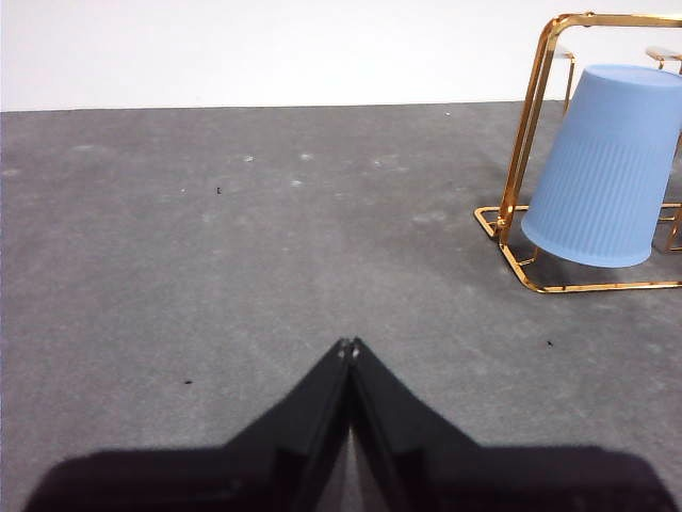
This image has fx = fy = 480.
Operator: how far away is the tilted blue cup at [607, 171] from the camera in this shot
[centimeters]
Robot: 28.0
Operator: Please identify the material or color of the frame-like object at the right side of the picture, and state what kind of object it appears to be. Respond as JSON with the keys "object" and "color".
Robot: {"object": "wire rack", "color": "gold"}
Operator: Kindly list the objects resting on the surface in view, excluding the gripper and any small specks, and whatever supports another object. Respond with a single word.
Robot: Cup
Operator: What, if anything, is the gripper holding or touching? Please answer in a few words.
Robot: Nothing; the gripper is empty.
